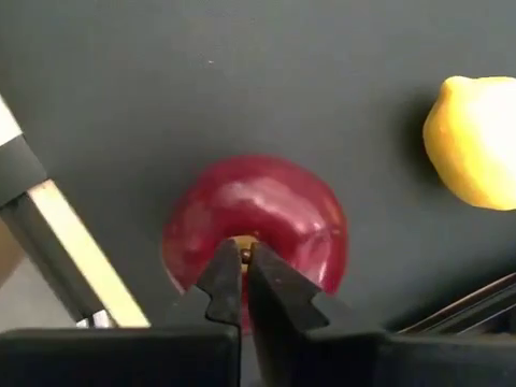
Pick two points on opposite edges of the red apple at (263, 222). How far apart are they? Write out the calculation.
Physical size ≈ 6.2 cm
Edge pixels: (169, 222), (346, 223)
Apparent size = sqrt((346 - 169)^2 + (223 - 222)^2) = 177 px
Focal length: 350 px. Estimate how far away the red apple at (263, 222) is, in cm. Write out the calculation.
Depth = focal length * physical size / apparent size = 350 * 6.2 / 177 = 12.3 cm
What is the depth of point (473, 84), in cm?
16.2
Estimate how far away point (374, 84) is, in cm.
18.3
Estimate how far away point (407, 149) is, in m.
0.191
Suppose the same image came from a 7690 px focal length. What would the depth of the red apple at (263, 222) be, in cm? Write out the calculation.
Depth = focal length * physical size / apparent size = 7690 * 6.2 / 177 = 269.4 cm
